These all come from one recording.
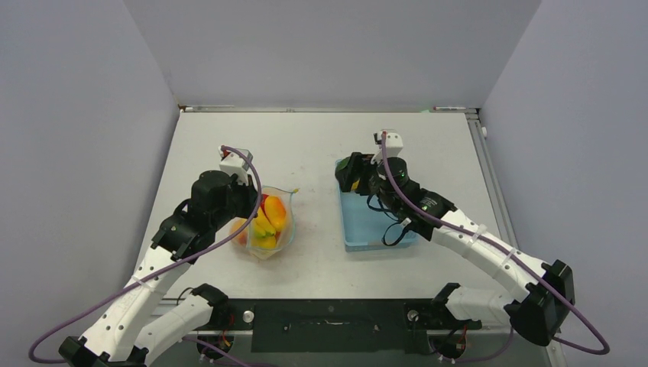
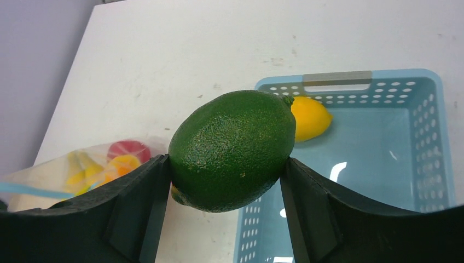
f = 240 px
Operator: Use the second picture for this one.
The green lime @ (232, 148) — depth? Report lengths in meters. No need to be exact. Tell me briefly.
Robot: Maybe 0.12 m.
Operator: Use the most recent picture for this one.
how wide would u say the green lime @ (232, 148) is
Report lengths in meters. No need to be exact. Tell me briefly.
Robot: 0.07 m
